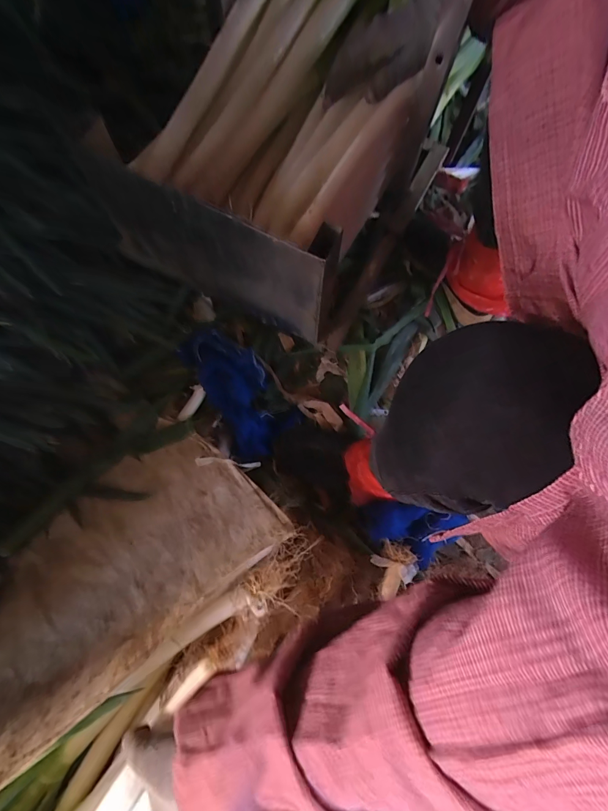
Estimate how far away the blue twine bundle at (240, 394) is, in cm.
64.0
